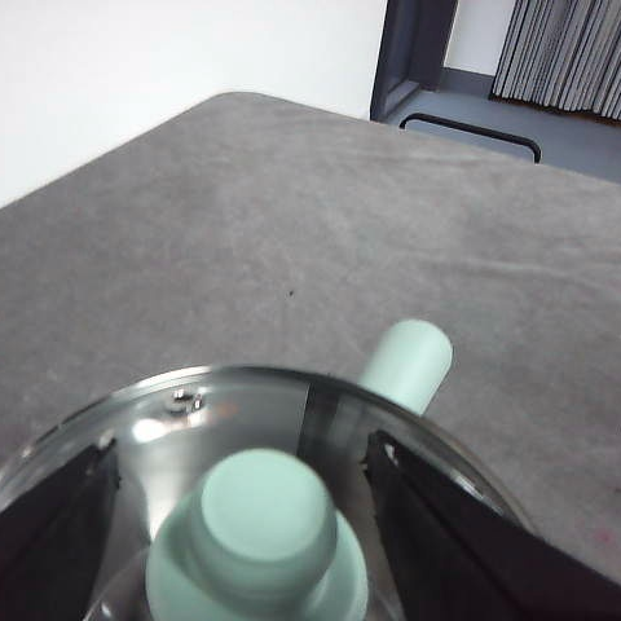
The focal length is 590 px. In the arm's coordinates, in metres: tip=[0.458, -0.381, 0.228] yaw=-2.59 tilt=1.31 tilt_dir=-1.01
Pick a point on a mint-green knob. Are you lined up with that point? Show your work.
Mint-green knob: at (256, 546)
Spot straight below the gripper: (248, 472)
Error right in the image ~ 0.002 m
Error up in the image ~ -0.016 m
Image right, in the arm's axes = (cos(yaw), sin(yaw)) = (cos(-2.59), sin(-2.59)) = (-0.852, -0.524)
Image up, in the arm's axes = (-sin(yaw), cos(yaw)) = (0.524, -0.852)
Move = error right * image right + error up * image up = 0.002 * (-0.852, -0.524) + (-0.016) * (0.524, -0.852) = (-0.010, 0.013) m
New position = tip + move = (0.458, -0.381) + (-0.010, 0.013) = (0.448, -0.368) m
Distance to move = sqrt((-0.010)**2 + 0.013**2) = 0.016 m
Lined up (within 0.02 m)? 0.016 < 0.02, so yes
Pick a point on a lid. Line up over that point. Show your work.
Lid: at (179, 421)
Spot straight below the gripper: (248, 472)
Error right in the image ~ -0.024 m
Error up in the image ~ 0.057 m
Image right, in the arm's axes = (cos(yaw), sin(yaw)) = (cos(-2.59), sin(-2.59)) = (-0.852, -0.524)
Image up, in the arm's axes = (-sin(yaw), cos(yaw)) = (0.524, -0.852)
Move = error right * image right + error up * image up = -0.024 * (-0.852, -0.524) + 0.057 * (0.524, -0.852) = (0.050, -0.036) m
New position = tip + move = (0.458, -0.381) + (0.050, -0.036) = (0.508, -0.417) m
Distance to move = sqrt(0.050**2 + (-0.036)**2) = 0.062 m
Already lined up (within 0.02 m)? 0.062 >= 0.02, so no
